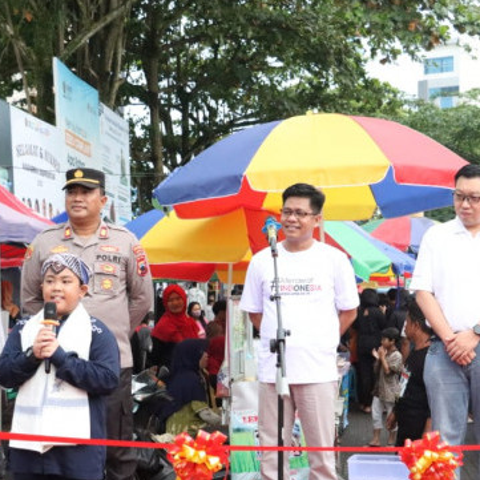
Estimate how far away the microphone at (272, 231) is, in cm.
438.3
